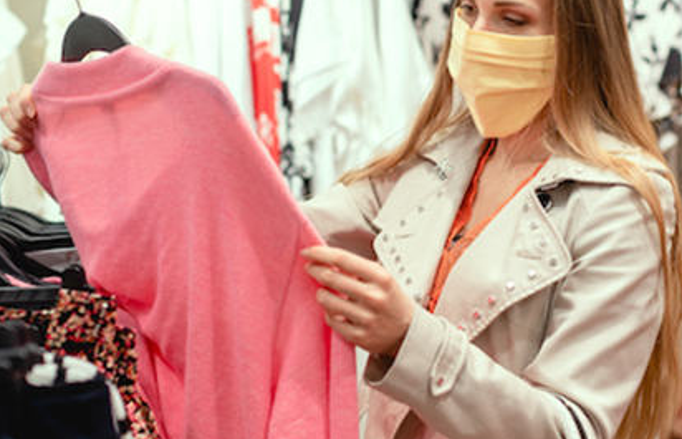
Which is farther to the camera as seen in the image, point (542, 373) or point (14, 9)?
point (14, 9)

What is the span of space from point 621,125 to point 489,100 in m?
0.19

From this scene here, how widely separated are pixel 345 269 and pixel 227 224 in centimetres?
13

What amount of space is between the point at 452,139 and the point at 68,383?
855 millimetres

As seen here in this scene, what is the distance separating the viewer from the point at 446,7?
89.8 inches

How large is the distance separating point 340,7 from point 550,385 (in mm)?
1287

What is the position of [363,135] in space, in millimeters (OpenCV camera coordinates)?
(52, -193, 2180)

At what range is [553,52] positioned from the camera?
1289 mm

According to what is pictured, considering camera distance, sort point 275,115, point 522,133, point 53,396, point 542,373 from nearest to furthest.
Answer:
point 53,396
point 542,373
point 522,133
point 275,115

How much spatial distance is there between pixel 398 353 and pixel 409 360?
14 millimetres

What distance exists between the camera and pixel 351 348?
0.99 metres

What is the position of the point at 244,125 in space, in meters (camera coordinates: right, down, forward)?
(-0.10, -0.09, 0.96)

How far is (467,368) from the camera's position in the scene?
3.49 ft

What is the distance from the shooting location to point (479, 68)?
1.31 metres

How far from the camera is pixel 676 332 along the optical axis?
4.27ft

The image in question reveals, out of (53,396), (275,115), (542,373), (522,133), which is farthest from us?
(275,115)

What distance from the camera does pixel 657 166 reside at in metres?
1.26

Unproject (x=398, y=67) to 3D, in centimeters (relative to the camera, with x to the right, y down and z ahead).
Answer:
(13, -35, 221)

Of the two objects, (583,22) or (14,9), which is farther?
(14,9)

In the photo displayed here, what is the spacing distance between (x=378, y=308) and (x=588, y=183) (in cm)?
41

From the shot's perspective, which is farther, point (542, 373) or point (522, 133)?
point (522, 133)

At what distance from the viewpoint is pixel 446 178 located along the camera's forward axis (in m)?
1.42

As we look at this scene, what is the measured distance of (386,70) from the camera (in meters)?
2.22
